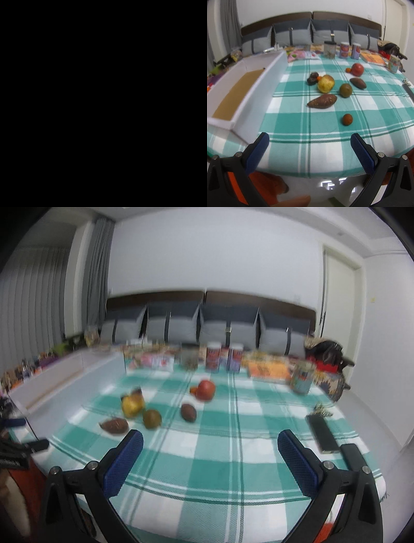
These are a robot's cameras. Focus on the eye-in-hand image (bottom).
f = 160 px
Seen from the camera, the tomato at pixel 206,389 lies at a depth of 47.9 cm.
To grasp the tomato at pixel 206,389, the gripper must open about 5.7 cm.
